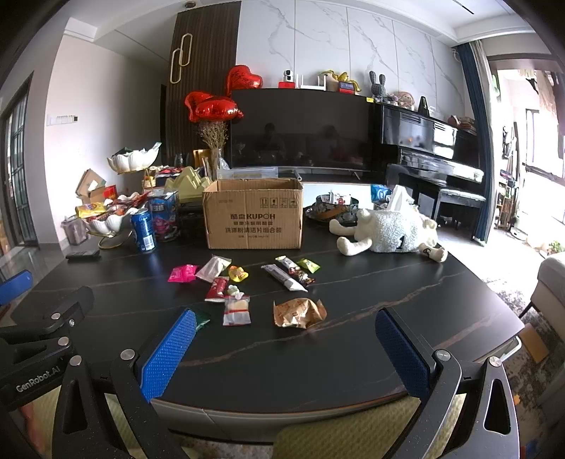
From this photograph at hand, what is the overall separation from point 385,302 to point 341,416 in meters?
0.23

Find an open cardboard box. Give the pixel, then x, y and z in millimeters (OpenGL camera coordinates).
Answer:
(254, 219), at (-73, 56, -503)

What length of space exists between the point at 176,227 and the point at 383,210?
585 mm

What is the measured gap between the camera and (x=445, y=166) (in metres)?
1.42

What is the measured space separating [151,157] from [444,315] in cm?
91.8

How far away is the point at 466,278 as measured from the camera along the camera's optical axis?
1.349 feet

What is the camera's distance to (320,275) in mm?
444

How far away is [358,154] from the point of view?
178.3cm

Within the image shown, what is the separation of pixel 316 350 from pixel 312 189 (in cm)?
145.1

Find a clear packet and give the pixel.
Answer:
(237, 309)

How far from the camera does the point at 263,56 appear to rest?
1.43 metres

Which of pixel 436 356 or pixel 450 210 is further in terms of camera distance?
pixel 450 210

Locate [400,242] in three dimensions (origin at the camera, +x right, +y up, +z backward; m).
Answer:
(0.300, 0.002, -0.512)

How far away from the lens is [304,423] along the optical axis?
0.628ft

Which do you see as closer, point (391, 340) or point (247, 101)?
point (391, 340)

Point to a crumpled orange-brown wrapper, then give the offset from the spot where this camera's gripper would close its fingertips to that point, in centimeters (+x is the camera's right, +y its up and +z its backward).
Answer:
(298, 313), offset (1.8, -6.4, -17.0)

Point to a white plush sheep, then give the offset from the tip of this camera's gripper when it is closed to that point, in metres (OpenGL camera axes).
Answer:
(392,231), offset (0.268, 0.065, -0.375)

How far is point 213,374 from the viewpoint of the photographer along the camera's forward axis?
0.764 feet

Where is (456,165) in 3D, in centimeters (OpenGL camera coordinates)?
(153.6, 69.7, -141.4)

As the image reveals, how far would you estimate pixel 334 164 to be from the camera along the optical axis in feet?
5.99

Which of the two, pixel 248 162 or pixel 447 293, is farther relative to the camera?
pixel 248 162
